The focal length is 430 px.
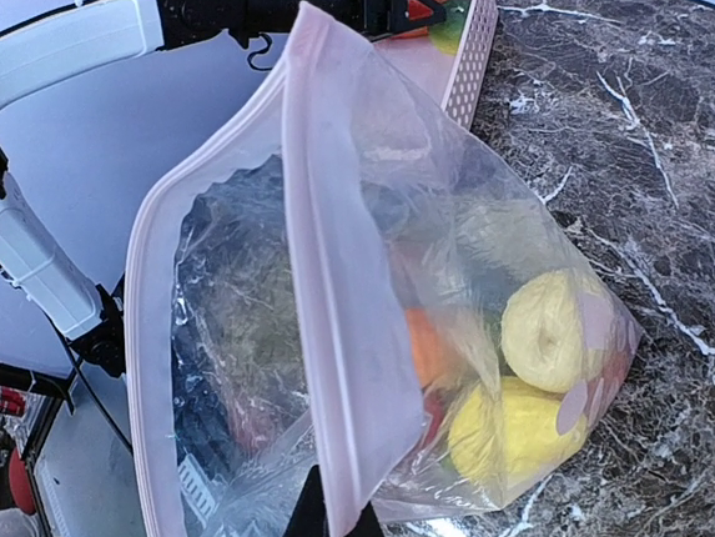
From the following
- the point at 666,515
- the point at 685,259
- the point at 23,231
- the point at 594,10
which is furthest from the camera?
the point at 594,10

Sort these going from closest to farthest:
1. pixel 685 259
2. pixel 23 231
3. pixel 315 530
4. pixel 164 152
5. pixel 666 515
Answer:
pixel 315 530 < pixel 666 515 < pixel 685 259 < pixel 23 231 < pixel 164 152

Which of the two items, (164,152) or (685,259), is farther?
(164,152)

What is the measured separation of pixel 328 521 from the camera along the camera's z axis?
2.70 inches

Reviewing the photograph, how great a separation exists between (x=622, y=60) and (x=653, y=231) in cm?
19.8

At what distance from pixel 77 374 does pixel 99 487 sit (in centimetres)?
22.4

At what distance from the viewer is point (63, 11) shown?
237 millimetres

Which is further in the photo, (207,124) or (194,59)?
(207,124)

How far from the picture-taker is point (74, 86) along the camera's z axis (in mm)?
466

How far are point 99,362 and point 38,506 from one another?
1.783ft

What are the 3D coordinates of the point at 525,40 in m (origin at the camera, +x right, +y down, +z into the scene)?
(0.200, -0.264, 0.426)

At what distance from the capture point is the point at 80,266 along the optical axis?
0.60 meters

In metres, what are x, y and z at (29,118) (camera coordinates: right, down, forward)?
(-0.447, -0.207, 0.440)

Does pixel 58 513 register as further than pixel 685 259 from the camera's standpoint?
Yes

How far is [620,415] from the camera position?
10.73 inches

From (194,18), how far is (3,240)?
261 millimetres

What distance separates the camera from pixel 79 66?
0.26 metres

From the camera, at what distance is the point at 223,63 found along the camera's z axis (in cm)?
60.4

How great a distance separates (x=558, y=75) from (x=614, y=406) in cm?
33.0

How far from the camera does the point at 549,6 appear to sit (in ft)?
1.39

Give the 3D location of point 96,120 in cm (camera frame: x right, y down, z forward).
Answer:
(-37.4, -21.4, 51.2)

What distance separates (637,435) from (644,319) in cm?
9.0

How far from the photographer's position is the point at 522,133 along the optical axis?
39.3cm
